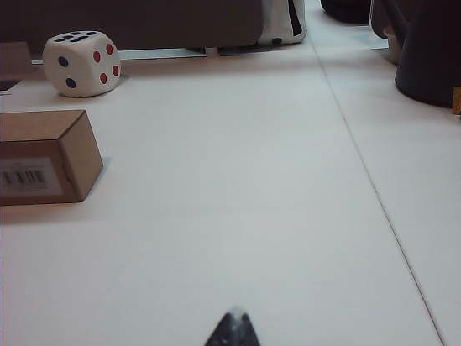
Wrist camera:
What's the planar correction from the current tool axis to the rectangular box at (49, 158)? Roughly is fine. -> Left: 19cm; down: 9cm
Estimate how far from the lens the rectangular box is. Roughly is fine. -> Approximately 34cm
